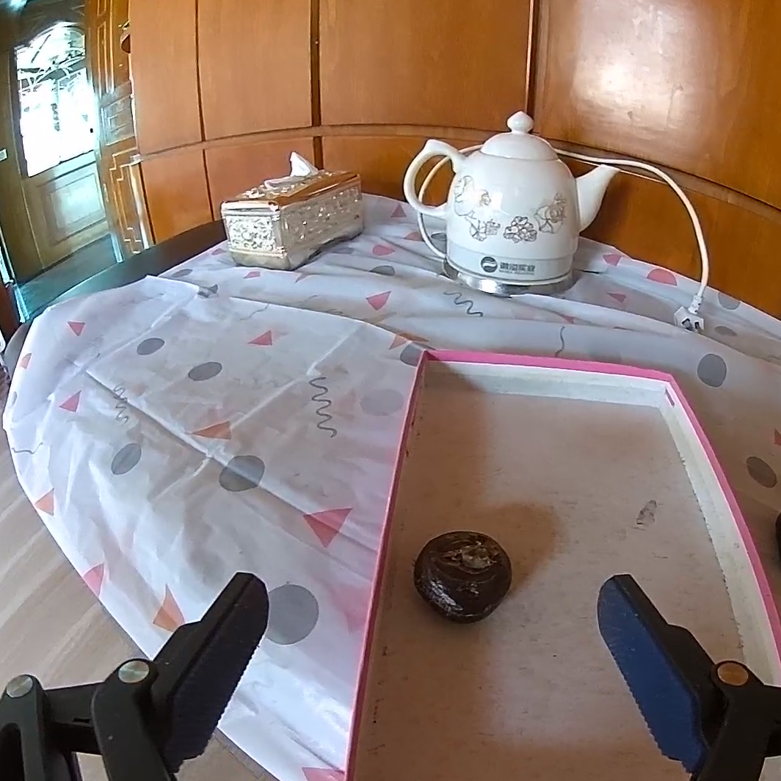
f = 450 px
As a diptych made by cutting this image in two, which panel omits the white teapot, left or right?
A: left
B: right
A
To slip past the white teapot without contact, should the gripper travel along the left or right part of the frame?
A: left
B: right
A
